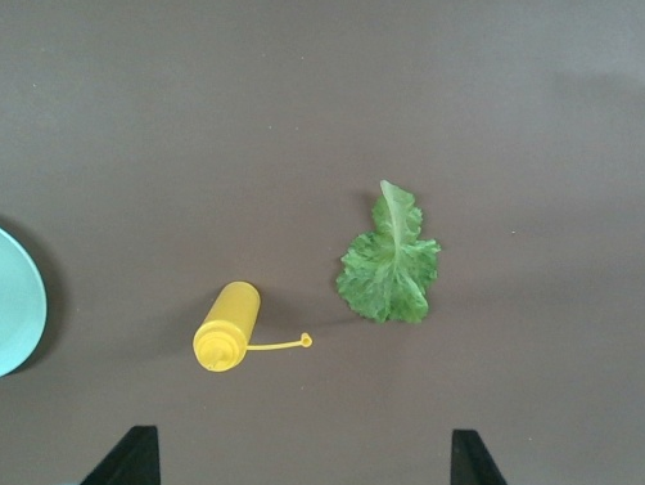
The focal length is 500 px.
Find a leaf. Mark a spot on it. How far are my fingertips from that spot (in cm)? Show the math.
Where the fingertips would meet: pixel (309, 440), depth: about 16.4 cm
Leaf: pixel (386, 277), depth: about 57.2 cm
Ahead = object depth - fingertip depth = 57.2 - 16.4 = 40.8 cm
Right of the fingertips: about 6.1 cm
Down from the fingertips: about -3.9 cm
Distance = sqrt(ahead^2 + right^2 + down^2) = sqrt(40.8^2 + 6.1^2 + (-3.9)^2) = 41.4 cm
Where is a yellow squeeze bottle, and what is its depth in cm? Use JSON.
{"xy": [224, 335], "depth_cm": 42.7}
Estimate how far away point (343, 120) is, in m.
0.543
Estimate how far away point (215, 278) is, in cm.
57.2
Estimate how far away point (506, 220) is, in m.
0.584
